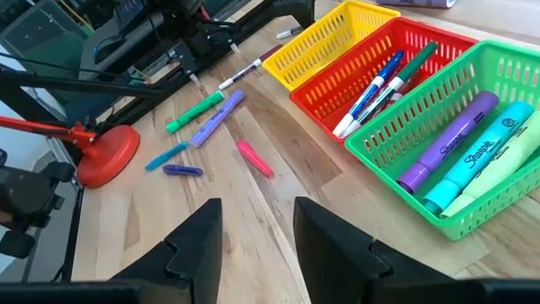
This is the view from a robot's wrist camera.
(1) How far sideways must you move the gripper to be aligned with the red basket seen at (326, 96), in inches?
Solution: 4.2 right
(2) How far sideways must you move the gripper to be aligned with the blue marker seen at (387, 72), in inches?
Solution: 6.6 right
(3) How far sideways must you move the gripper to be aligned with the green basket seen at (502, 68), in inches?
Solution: 8.7 right
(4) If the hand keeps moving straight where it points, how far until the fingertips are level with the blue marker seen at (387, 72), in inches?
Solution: 11.2
